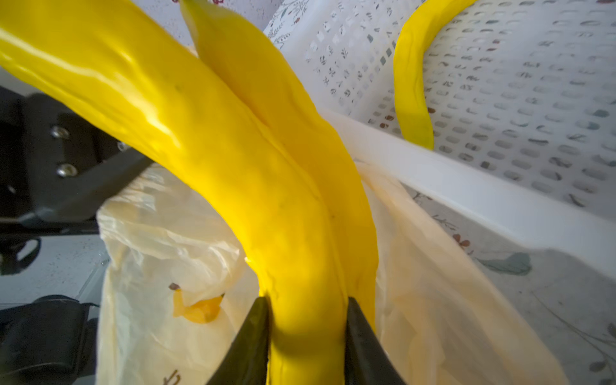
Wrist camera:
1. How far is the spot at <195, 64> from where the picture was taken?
~6.3cm
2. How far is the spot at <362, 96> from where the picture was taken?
~24.2cm
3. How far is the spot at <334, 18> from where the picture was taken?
~19.8cm
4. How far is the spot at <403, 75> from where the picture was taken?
~19.6cm
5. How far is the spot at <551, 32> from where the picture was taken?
~17.6cm
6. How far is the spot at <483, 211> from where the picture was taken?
~7.9cm
